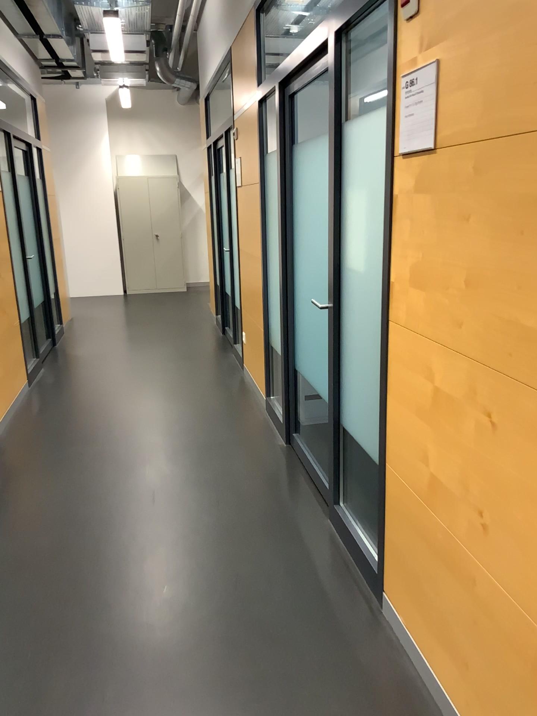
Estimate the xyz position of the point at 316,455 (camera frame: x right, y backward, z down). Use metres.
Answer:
(0.29, -3.49, 0.62)

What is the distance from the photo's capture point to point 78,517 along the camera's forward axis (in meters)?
2.87

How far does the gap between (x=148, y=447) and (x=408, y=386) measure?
2.24 meters

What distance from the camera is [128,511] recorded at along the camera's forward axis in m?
2.90

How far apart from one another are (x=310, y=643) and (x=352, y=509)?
922 millimetres

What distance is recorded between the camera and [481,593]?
1.45m

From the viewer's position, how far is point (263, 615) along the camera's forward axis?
216 centimetres

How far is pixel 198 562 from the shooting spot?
2.49 meters

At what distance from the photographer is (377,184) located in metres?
2.01

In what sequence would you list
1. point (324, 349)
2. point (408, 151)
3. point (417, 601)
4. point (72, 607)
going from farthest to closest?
point (324, 349)
point (72, 607)
point (417, 601)
point (408, 151)

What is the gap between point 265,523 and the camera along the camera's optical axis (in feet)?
9.11

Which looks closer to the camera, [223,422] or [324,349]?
[324,349]

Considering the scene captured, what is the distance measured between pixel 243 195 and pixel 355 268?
2654mm

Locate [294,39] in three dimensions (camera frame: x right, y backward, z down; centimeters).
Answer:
(17, -384, -201)

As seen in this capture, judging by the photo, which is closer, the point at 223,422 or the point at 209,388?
the point at 223,422

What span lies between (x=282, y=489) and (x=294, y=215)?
1.47 m

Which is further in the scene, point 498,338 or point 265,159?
point 265,159

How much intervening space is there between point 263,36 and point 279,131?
1.49m

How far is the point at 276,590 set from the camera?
230 centimetres

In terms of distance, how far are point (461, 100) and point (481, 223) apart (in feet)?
0.99

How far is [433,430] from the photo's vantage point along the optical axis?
1.65 meters

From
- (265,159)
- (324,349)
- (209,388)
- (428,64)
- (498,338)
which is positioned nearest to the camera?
(498,338)

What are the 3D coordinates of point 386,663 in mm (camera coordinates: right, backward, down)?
(382, -1910, 1006)
